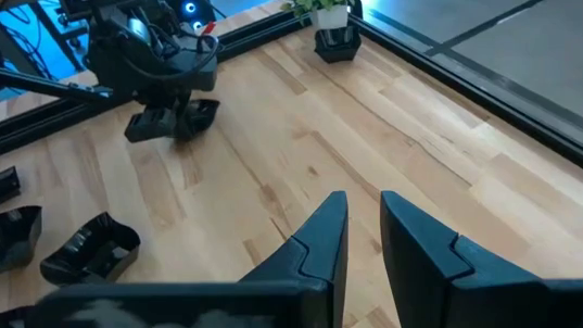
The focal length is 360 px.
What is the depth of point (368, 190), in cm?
46.5
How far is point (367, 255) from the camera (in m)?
0.402
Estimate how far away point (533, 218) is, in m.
0.411
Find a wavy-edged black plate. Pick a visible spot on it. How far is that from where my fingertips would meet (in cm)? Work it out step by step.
Where the fingertips would meet: at (372, 209), depth: about 10.9 cm
Wavy-edged black plate: at (16, 224), depth: about 44.0 cm
Ahead = object depth - fingertip depth = 44.0 - 10.9 = 33.1 cm
Right of the fingertips: about -41.4 cm
Down from the fingertips: about 7.6 cm
Distance = sqrt(ahead^2 + right^2 + down^2) = sqrt(33.1^2 + (-41.4)^2 + 7.6^2) = 53.5 cm
